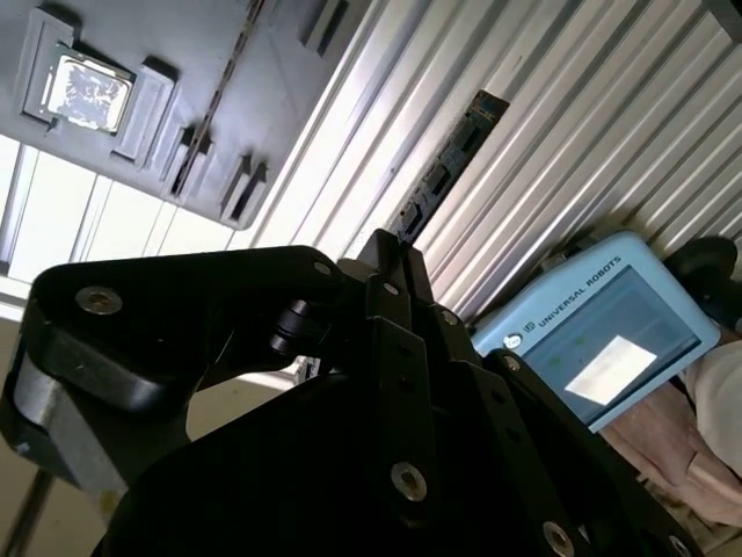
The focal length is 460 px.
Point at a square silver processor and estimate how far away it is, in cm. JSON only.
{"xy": [86, 92], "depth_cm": 23.5}
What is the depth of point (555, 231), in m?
0.363
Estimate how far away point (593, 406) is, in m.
0.459
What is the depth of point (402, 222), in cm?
15.7
